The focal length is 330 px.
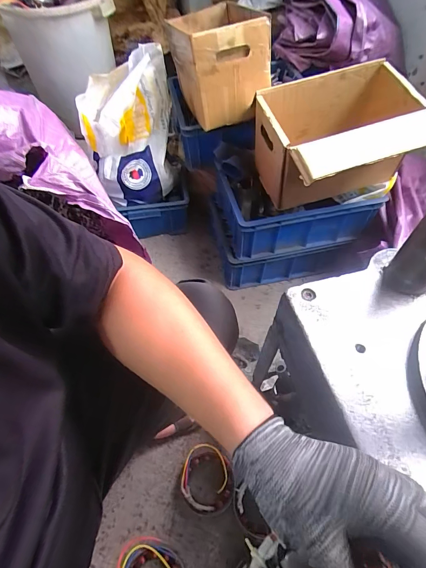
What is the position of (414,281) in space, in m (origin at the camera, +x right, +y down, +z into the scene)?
(0.289, -0.003, 0.466)

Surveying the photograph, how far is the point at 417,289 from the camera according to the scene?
0.473 metres

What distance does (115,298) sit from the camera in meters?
0.350

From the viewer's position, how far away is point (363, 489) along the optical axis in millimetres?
225

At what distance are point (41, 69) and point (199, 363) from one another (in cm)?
140.4

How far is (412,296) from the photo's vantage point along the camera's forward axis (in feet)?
1.584

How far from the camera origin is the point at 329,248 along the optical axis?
948 mm

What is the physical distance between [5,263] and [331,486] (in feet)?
0.975

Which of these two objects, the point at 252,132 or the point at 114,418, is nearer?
the point at 114,418

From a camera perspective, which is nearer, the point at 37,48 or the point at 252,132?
the point at 252,132

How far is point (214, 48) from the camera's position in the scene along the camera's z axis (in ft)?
2.352

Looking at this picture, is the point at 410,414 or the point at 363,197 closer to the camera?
the point at 410,414

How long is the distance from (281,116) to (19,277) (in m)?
0.789

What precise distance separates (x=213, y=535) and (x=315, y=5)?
1.400 meters

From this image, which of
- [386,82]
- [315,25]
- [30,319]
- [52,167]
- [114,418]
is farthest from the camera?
[315,25]

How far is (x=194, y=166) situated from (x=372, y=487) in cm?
92.4

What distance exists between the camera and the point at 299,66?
1018 mm

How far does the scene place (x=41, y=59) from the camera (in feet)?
3.855

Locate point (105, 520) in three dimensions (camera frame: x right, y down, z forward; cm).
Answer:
(-23.0, 50.4, 69.5)

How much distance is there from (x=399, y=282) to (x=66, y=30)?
1.350 metres

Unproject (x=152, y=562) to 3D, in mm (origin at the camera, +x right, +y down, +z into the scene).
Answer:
(-122, 560, 653)

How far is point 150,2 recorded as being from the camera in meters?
1.486

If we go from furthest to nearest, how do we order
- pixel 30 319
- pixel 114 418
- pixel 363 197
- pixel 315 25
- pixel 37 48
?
1. pixel 37 48
2. pixel 315 25
3. pixel 363 197
4. pixel 114 418
5. pixel 30 319
